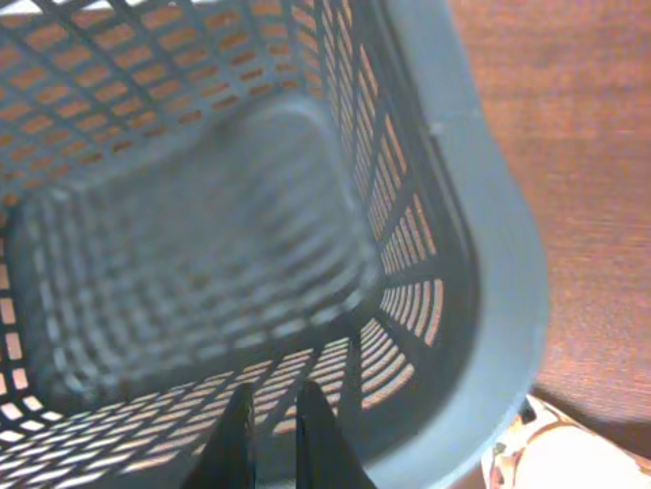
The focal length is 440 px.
1. Work out how far the spot at (506, 402) is from the camera's viewpoint.
Approximately 12.7 centimeters.
2. What is the Euclidean distance between the spot at (587, 363) and the spot at (143, 382)?
I'd say 39.0 centimeters.
3. Determine the distance from the spot at (506, 402) to the spot at (373, 425).
They're about 4.1 centimeters apart.
4. Q: distance between the spot at (31, 401) and the spot at (503, 295)?
roughly 44.0 centimeters
5. How far does the spot at (587, 363) lie from the point of view of this shot?
It's roughly 38.3 centimeters from the lens.
6. please estimate depth for the spot at (31, 401)
The camera is 39.0 centimeters from the spot at (31, 401).
7. Nearer to camera: the spot at (143, 382), or the spot at (373, 425)?
The closer one is the spot at (373, 425).
